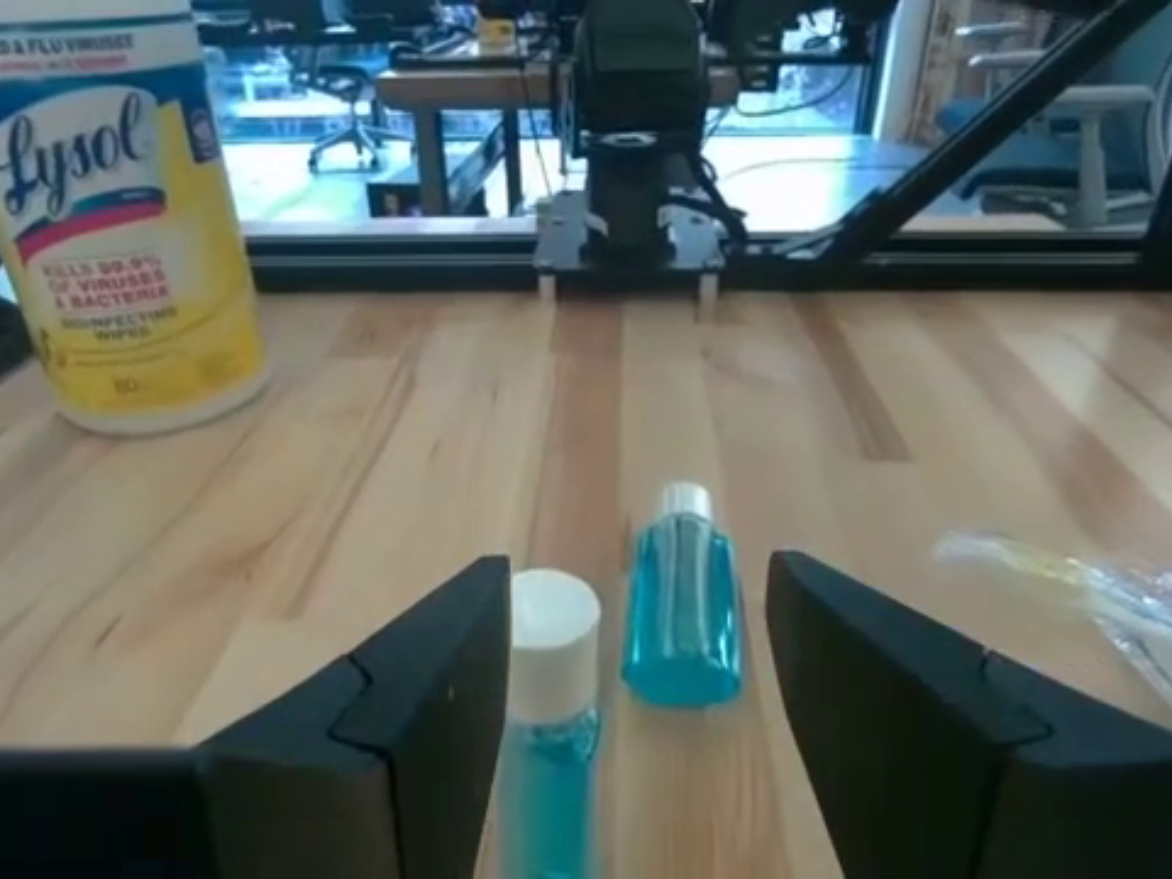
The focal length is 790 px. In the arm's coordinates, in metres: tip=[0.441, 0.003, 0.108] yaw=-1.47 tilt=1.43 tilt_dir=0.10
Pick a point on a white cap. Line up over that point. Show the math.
White cap: pixel (553, 680)
Spot straight below the gripper: below the image
Gap right in the image ≈ -0.015 m
Gap up in the image ≈ 0.019 m
Image right, in the arm's axes = (cos(yaw), sin(yaw)) = (cos(-1.47), sin(-1.47)) = (0.101, -0.995)
Image up, in the arm's axes = (-sin(yaw), cos(yaw)) = (0.995, 0.101)
Move = gap right × image right + gap up × image up = -0.015 × (0.101, -0.995) + 0.019 × (0.995, 0.101) = (0.017, 0.017) m
Target = tip + move = (0.441, 0.003) + (0.017, 0.017) = (0.458, 0.020) m
Distance to move = √(0.017² + 0.017²) = 0.024 m
Lined up to begin with (within 0.02 m)? 0.024 ≥ 0.02, so no
